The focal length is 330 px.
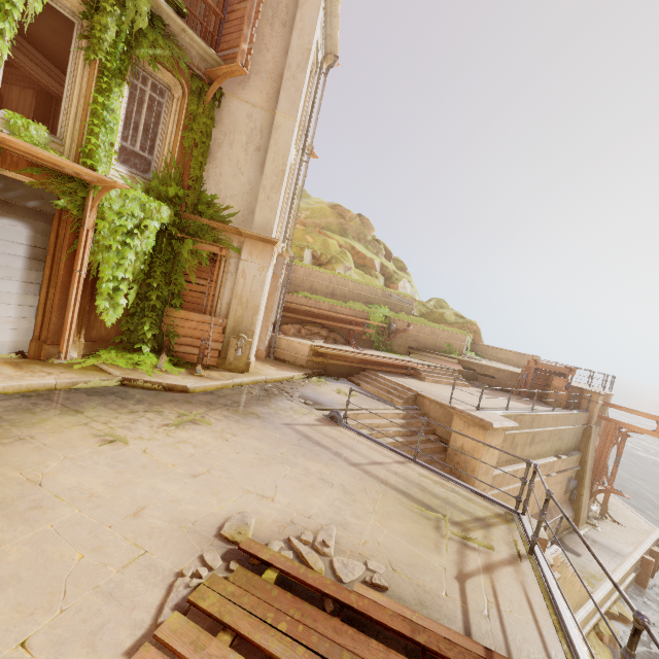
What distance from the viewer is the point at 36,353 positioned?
785 centimetres

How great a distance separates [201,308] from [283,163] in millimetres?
5429

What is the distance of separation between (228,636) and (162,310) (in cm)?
896

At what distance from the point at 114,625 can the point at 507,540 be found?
5202 millimetres

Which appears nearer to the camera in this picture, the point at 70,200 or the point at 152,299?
the point at 70,200

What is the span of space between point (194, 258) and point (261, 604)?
366 inches

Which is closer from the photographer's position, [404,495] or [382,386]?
[404,495]

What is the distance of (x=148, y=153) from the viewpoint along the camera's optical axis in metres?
14.3

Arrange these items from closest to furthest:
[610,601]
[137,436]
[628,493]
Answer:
[137,436] < [610,601] < [628,493]

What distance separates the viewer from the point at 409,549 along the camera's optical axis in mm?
4402

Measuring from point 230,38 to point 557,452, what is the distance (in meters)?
20.5

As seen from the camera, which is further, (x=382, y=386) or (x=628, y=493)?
(x=628, y=493)

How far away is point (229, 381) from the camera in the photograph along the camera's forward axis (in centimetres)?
949

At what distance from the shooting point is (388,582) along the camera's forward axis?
12.4 feet

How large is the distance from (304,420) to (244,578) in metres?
5.05

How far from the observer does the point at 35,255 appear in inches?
297

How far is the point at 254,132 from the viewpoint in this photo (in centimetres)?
1046

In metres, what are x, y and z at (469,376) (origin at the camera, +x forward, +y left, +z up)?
(18.16, -7.69, -2.58)

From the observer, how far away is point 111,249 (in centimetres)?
841

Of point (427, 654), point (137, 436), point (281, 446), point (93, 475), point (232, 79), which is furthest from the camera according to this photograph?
point (232, 79)

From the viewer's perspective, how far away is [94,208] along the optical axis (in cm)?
778

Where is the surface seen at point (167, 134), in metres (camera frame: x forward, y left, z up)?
(9.45, 4.65, 5.60)

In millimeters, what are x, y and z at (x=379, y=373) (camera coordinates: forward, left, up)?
(14938, -2264, -1984)
